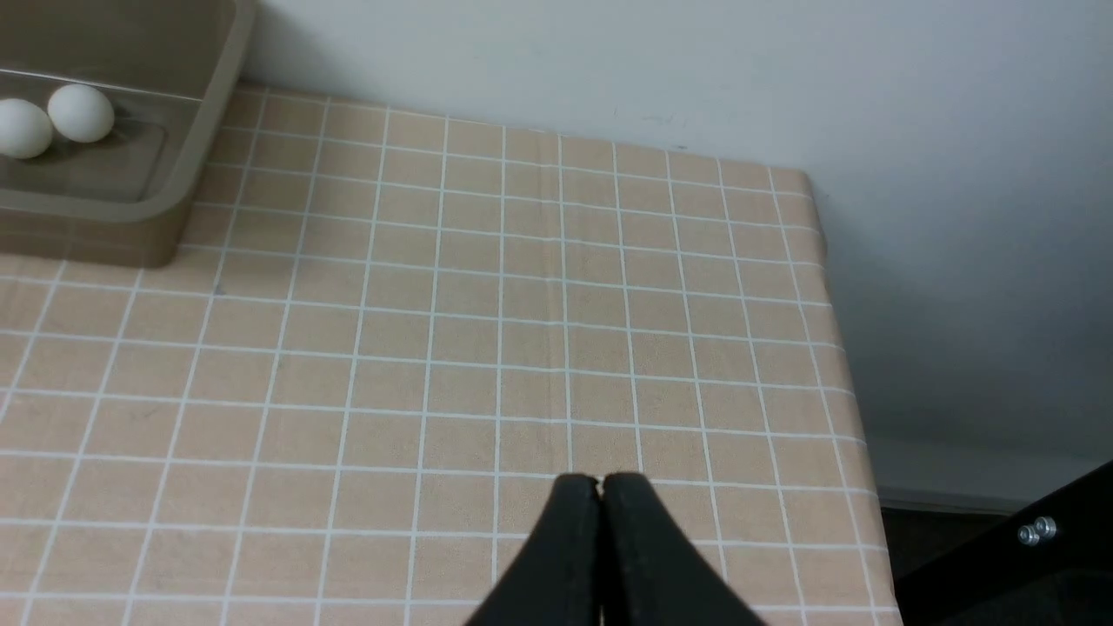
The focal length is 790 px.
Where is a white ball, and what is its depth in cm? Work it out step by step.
Location: (79, 107)
Edges: (72, 139), (89, 87)
Size in the image = √((89 - 72)² + (139 - 87)²) = 55 px
True size ≈ 3.9 cm
Distance = focal length × true size / size in the image = 790 × 3.9 / 55 = 56.0 cm
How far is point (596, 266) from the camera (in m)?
0.61
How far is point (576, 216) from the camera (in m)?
0.64
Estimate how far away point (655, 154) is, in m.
0.69
